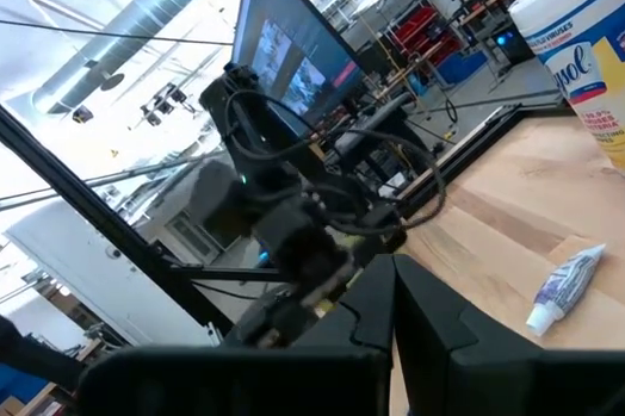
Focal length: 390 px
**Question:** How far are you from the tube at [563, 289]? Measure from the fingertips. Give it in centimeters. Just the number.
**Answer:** 27.3

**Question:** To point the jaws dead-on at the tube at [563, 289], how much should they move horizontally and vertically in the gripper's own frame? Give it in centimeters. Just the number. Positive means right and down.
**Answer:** (16.3, 12.4)

